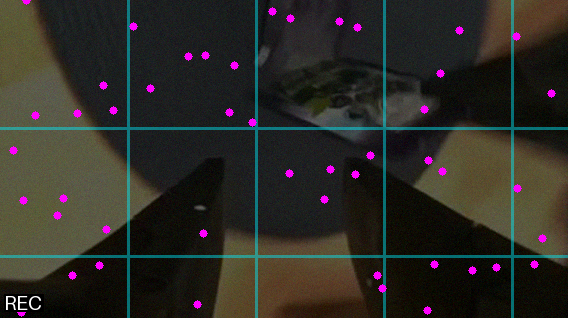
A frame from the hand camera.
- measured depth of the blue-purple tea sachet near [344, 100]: 0.206 m
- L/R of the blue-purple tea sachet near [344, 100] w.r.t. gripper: right
